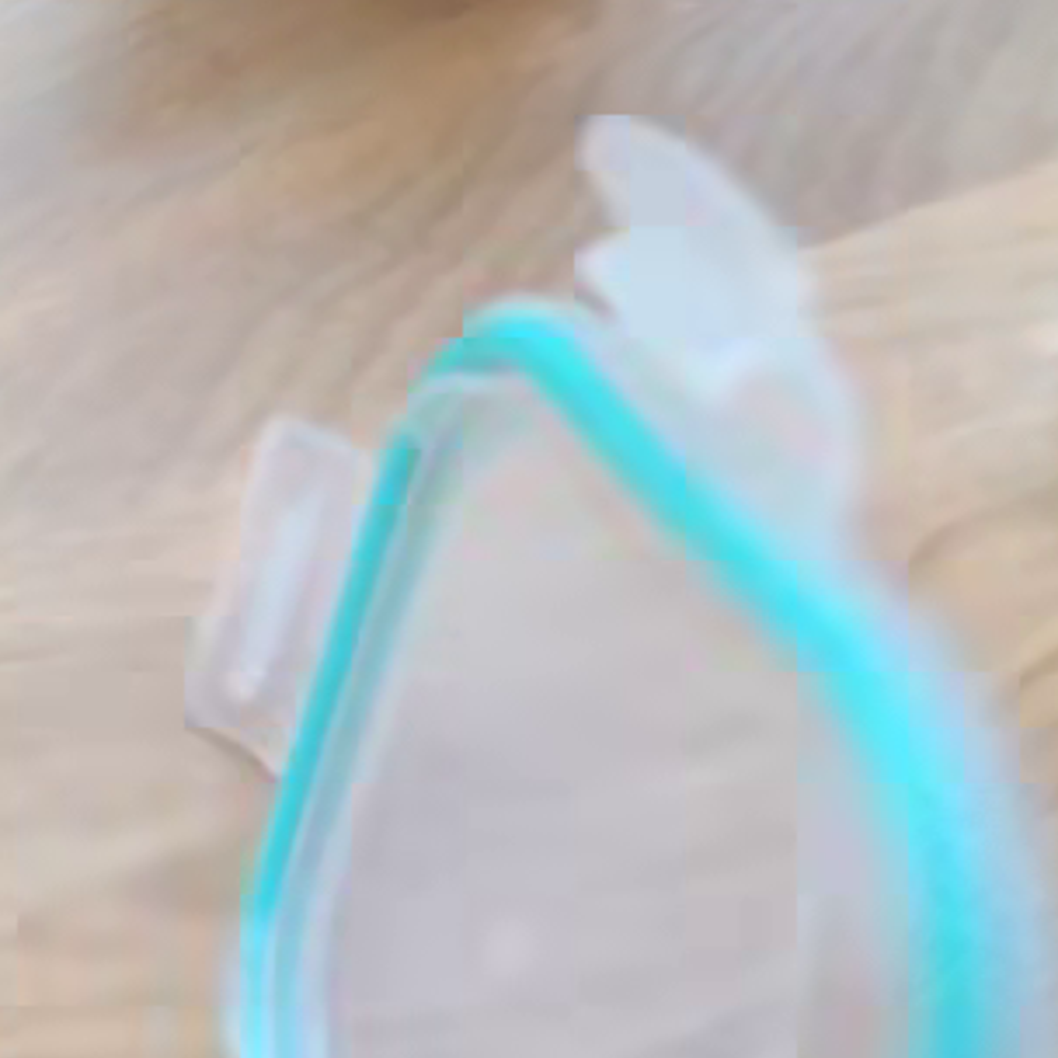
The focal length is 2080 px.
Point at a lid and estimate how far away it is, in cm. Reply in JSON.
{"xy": [645, 823], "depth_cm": 30.6}
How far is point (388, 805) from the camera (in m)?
0.305
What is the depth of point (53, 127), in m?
0.344
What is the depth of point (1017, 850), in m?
0.308
